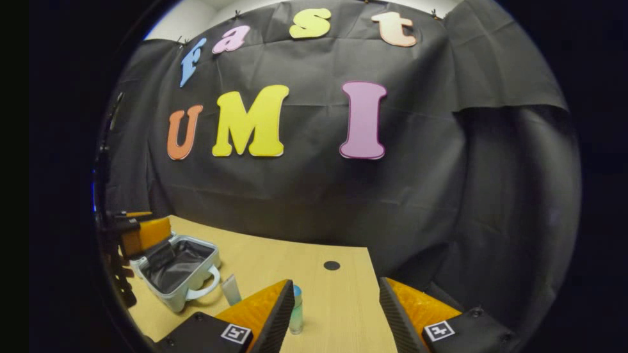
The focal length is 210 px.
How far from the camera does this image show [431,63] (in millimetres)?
635

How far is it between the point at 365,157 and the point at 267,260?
0.513 metres

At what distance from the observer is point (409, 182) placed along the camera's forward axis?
2.208 ft

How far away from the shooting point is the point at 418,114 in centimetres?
65.4

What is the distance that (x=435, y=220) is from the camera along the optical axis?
675mm

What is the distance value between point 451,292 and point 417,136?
0.773 meters

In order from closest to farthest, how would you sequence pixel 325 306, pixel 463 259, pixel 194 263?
pixel 325 306
pixel 194 263
pixel 463 259

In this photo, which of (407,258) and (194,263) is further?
(407,258)

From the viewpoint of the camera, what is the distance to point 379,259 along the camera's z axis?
2.371 feet

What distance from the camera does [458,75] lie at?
635 millimetres

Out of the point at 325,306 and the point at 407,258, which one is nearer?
the point at 325,306

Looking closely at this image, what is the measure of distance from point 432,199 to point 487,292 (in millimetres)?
496

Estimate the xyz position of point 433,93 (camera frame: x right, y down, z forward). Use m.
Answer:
(0.455, -0.392, 0.645)

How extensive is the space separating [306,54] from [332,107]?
322 mm

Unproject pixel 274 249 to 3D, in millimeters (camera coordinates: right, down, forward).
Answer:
(-152, 300, 694)

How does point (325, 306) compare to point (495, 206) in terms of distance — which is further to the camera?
point (495, 206)

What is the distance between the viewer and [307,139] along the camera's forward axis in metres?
0.691

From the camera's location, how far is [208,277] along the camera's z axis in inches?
18.06

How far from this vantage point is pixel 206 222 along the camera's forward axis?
83.0 cm

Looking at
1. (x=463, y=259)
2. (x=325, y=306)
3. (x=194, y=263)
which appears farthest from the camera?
(x=463, y=259)

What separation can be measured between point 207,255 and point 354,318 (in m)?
0.465

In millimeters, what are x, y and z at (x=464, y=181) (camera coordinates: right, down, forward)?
(597, 12, 654)

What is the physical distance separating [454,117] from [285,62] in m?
0.722
